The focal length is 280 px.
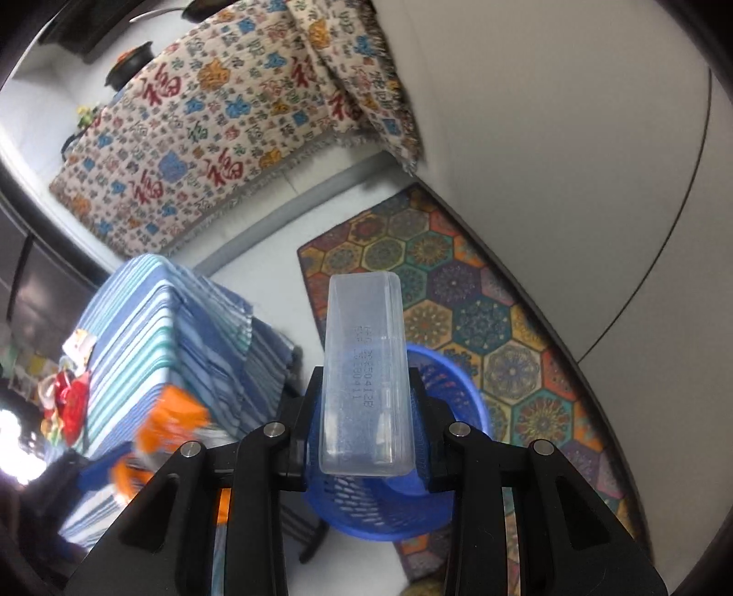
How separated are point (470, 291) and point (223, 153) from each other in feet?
2.63

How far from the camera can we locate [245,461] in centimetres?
6.1

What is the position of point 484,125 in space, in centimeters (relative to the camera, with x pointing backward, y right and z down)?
(-31.3, 17.0, -24.8)

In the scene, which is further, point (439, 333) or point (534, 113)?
point (439, 333)

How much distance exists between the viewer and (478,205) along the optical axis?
1.636 feet

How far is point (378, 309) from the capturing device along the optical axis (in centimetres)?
11.7

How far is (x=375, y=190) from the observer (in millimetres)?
960

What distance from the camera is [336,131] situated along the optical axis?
712mm

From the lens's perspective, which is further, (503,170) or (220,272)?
(220,272)

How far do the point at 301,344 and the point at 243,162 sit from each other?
58.4cm

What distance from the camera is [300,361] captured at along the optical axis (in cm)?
70.0

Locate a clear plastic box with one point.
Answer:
[364,366]

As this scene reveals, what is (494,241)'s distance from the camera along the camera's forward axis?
521mm

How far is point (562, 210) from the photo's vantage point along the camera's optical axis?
264mm

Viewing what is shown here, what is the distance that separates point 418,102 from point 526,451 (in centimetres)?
58.1

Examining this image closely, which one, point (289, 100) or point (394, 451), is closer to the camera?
point (394, 451)

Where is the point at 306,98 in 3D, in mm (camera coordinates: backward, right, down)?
(-659, -171, -600)

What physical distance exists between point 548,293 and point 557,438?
0.28 metres
